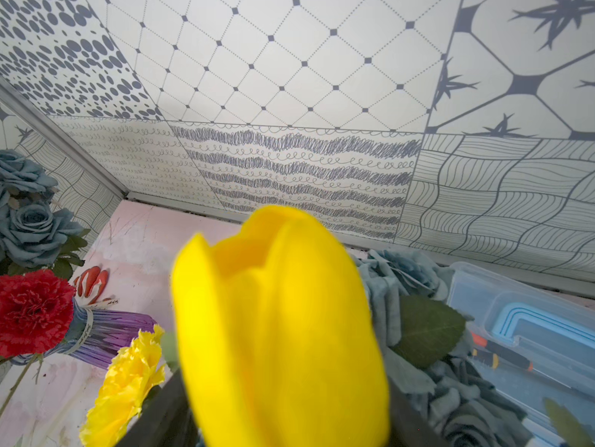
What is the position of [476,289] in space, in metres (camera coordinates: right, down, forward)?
(0.229, 0.078, 0.355)

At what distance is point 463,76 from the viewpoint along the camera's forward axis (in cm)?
25.9

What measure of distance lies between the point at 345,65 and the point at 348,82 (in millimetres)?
19

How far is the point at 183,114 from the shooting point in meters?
0.408

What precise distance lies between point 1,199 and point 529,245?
0.722m

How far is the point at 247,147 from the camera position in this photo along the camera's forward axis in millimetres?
428

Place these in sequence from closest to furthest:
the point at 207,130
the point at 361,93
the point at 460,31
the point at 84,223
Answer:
the point at 460,31 → the point at 361,93 → the point at 207,130 → the point at 84,223

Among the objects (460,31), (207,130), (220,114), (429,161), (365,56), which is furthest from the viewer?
(207,130)

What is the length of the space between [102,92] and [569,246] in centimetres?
78.3

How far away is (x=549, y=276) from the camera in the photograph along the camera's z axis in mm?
482

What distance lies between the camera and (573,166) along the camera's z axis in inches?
12.08

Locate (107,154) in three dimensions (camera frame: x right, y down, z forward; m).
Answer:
(-0.491, -0.165, 0.611)

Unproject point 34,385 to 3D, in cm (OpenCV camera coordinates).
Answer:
(-57.0, 32.8, 50.7)

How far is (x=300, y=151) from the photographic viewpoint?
1.314 ft

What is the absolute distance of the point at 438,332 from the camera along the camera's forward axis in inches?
5.86

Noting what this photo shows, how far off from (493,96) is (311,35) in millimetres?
190

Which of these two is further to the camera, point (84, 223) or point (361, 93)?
point (84, 223)

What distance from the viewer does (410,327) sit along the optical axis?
14.7 cm

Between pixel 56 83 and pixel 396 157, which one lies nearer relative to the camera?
pixel 396 157

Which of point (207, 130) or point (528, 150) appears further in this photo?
point (207, 130)

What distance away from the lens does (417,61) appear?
258 mm

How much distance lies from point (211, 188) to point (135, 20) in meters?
0.335

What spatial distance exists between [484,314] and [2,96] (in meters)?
0.927
